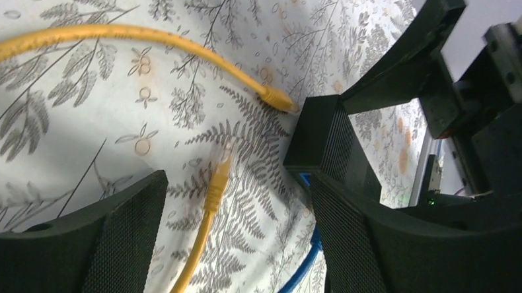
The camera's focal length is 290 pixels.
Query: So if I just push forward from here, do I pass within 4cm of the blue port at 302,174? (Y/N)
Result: N
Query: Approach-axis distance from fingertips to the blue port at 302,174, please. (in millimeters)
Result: 29
